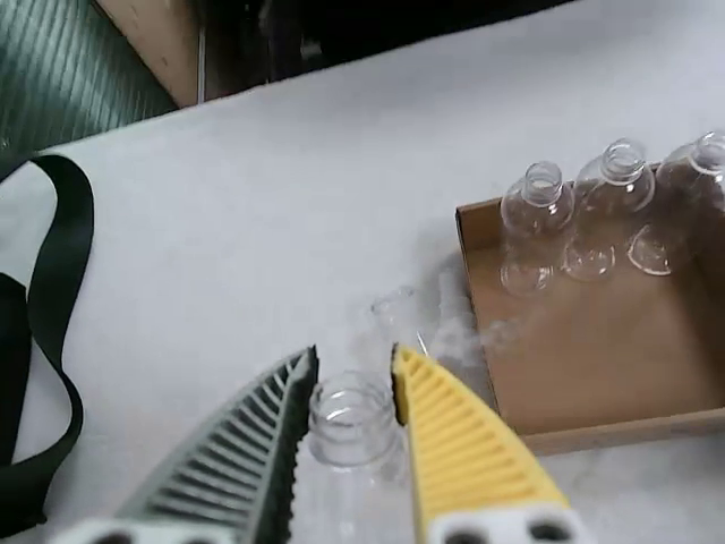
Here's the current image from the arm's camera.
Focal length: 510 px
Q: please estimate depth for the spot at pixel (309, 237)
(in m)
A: The z-distance from the camera to the spot at pixel (309, 237) is 0.438 metres.
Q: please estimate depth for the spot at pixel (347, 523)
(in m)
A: The z-distance from the camera to the spot at pixel (347, 523) is 0.317 metres.
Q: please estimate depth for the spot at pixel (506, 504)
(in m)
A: The z-distance from the camera to the spot at pixel (506, 504) is 0.081 metres.
